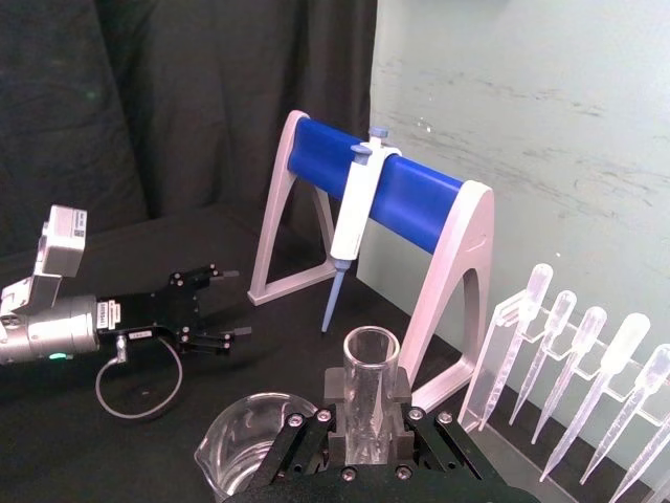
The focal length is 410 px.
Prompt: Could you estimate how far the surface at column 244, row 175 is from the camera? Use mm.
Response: 900 mm

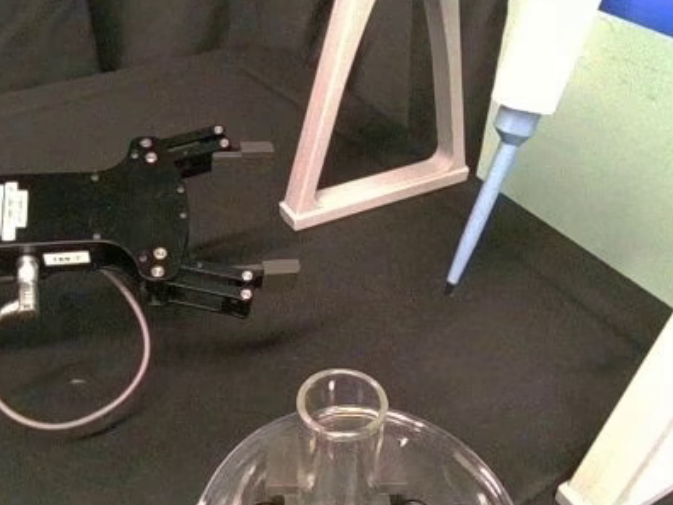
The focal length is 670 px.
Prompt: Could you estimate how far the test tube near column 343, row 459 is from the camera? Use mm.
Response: 142 mm

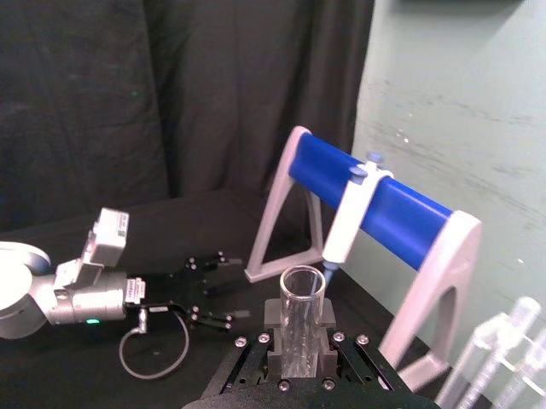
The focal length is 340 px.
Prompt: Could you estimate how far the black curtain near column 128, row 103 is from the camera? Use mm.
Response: 678 mm

